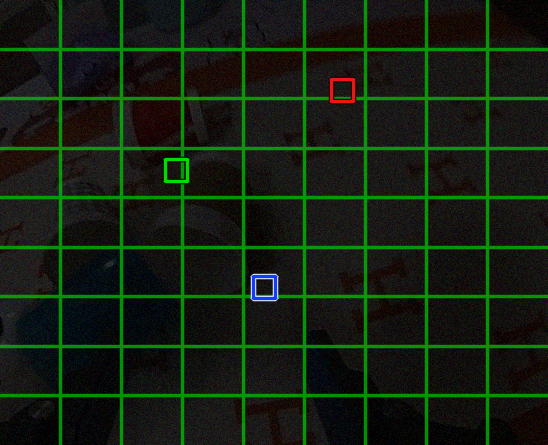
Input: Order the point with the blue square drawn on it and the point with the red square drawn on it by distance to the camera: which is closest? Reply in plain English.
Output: For the point with the blue square drawn on it versus the point with the red square drawn on it, closer to the camera is the point with the blue square drawn on it.
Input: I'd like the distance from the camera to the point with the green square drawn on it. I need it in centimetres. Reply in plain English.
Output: The distance between the lens and the point with the green square drawn on it is 33.6 cm.
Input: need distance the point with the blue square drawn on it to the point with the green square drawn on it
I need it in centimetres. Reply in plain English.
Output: Straight-line distance, the point with the blue square drawn on it to the point with the green square drawn on it: 15.2 cm.
